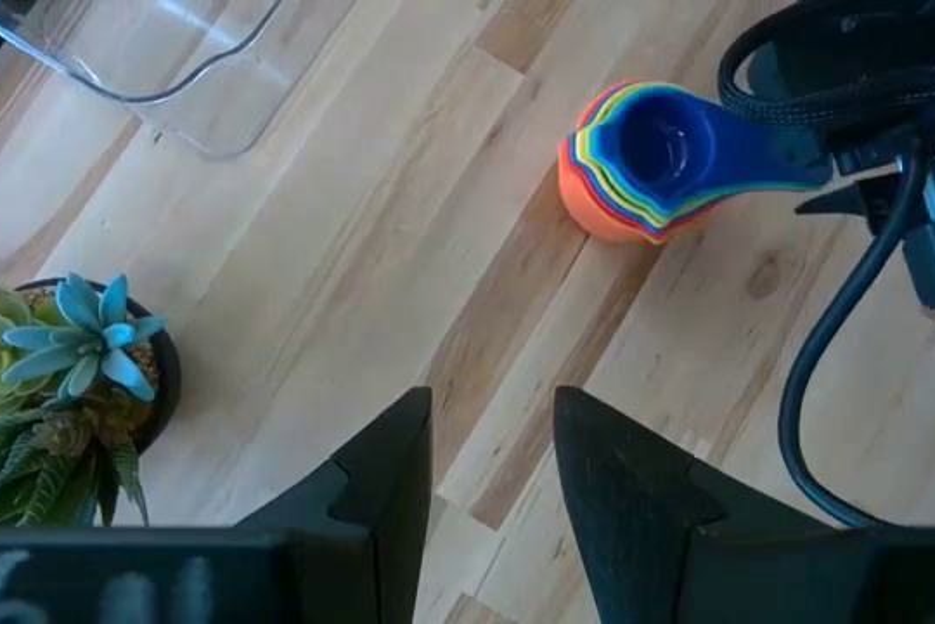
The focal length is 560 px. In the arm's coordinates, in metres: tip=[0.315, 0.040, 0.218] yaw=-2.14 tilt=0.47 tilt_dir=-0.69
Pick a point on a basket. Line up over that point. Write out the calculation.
Basket: pixel (151, 51)
Where the gripper would land: (445, 395)
Offset right in the image ≈ -0.180 m
Offset up in the image ≈ 0.211 m
Image right, in the arm's axes = (cos(yaw), sin(yaw)) = (cos(-2.14), sin(-2.14)) = (-0.539, -0.842)
Image up, in the arm's axes = (-sin(yaw), cos(yaw)) = (0.842, -0.539)
Move = offset right × image right + offset up × image up = -0.180 × (-0.539, -0.842) + 0.211 × (0.842, -0.539) = (0.275, 0.038) m
Target = tip + move = (0.315, 0.040) + (0.275, 0.038) = (0.590, 0.078) m
Distance to move = √(0.275² + 0.038²) = 0.278 m
Lined up before moving (within 0.02 m)? 0.278 ≥ 0.02, so no
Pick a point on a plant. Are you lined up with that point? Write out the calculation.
Plant: pixel (38, 375)
Where the gripper would land: (445, 395)
Offset right in the image ≈ -0.183 m
Offset up in the image ≈ 0.011 m
Image right, in the arm's axes = (cos(yaw), sin(yaw)) = (cos(-2.14), sin(-2.14)) = (-0.539, -0.842)
Image up, in the arm's axes = (-sin(yaw), cos(yaw)) = (0.842, -0.539)
Move = offset right × image right + offset up × image up = -0.183 × (-0.539, -0.842) + 0.011 × (0.842, -0.539) = (0.108, 0.148) m
Target = tip + move = (0.315, 0.040) + (0.108, 0.148) = (0.423, 0.188) m
Distance to move = √(0.108² + 0.148²) = 0.183 m
Lined up (within 0.02 m)? 0.183 ≥ 0.02, so no
